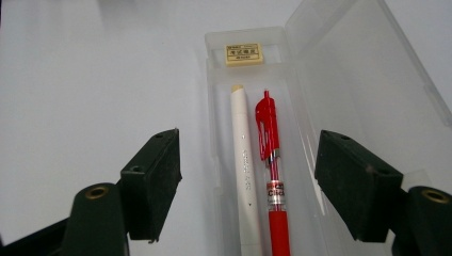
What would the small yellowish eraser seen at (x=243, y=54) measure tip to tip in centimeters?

Roughly 3.2 cm at its longest.

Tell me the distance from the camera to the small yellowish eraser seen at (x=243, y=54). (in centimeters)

Estimated at 20.3 cm.

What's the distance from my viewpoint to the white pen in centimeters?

Roughly 15.3 cm.

